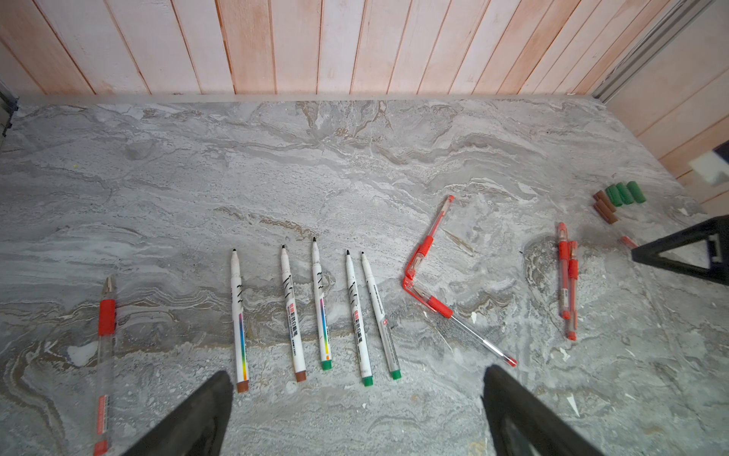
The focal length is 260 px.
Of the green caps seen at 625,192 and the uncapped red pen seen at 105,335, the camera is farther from the green caps.
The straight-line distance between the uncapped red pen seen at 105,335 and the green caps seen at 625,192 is 77.6 centimetres.
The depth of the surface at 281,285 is 27.9 centimetres.
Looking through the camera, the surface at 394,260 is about 32.0 centimetres away.
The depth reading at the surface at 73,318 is 23.0 centimetres.
